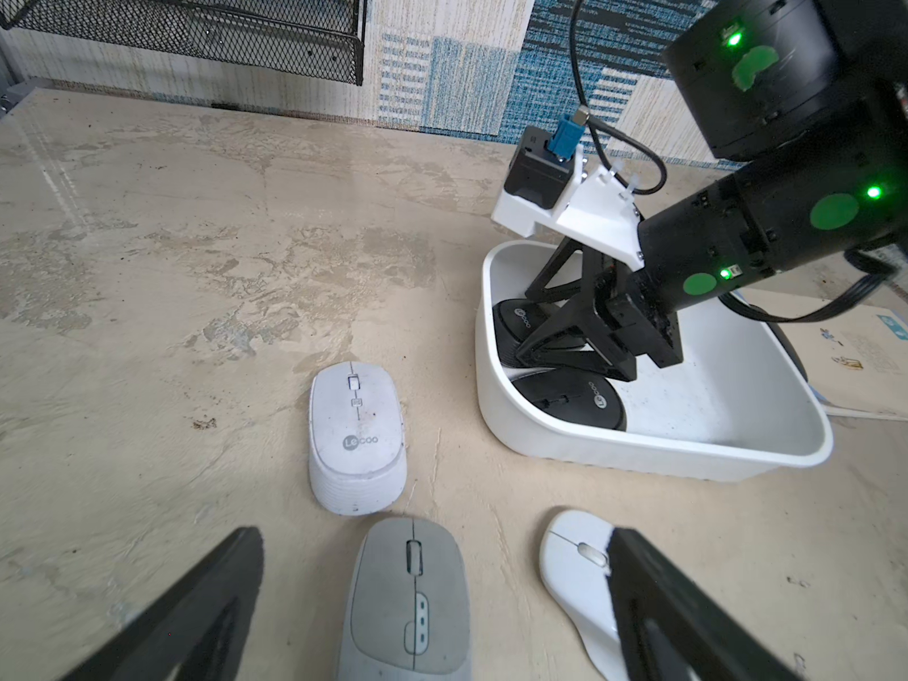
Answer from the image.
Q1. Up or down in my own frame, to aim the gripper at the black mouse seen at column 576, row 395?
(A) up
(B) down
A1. (B)

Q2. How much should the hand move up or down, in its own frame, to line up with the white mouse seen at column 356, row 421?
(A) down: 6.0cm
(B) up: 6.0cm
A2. (A)

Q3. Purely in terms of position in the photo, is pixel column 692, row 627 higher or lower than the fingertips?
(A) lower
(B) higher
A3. (A)

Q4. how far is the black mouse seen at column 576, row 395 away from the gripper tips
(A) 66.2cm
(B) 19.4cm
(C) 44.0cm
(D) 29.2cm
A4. (B)

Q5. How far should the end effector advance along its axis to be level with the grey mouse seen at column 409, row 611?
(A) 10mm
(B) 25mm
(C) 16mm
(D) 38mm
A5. (D)

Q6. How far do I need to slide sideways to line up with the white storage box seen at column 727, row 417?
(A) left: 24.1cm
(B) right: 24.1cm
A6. (B)

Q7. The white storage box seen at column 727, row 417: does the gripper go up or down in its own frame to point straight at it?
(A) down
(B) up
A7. (A)

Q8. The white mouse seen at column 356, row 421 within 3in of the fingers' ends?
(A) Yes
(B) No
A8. (B)

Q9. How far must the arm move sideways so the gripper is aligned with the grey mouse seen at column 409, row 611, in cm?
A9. left: 1.4cm

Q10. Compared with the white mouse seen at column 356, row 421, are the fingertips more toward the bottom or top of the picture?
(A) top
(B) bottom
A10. (B)

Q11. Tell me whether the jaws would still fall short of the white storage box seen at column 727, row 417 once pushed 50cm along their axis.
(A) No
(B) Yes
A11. (A)

